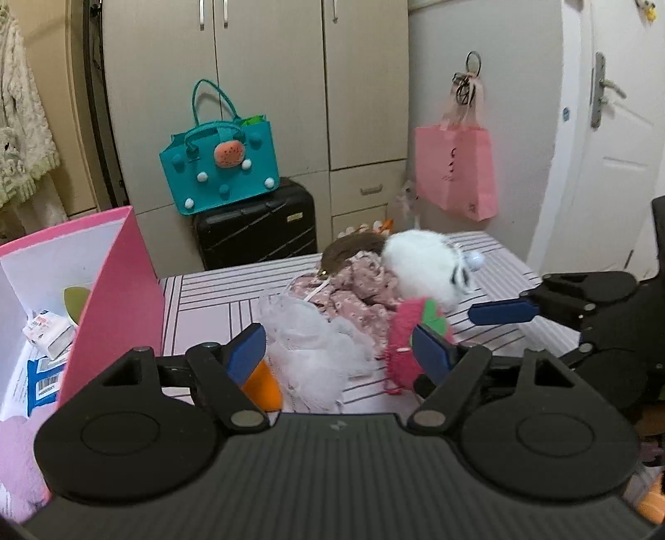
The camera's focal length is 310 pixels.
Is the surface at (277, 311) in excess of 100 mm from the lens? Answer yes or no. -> yes
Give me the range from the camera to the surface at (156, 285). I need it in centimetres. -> Looks like 27 cm.
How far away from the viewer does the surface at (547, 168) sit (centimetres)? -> It's about 61 cm away.
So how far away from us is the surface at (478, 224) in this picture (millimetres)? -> I'd estimate 904 mm.
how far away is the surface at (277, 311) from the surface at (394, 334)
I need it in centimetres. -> Looks like 8 cm.
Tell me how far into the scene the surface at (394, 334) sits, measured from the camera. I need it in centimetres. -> The depth is 21 cm.
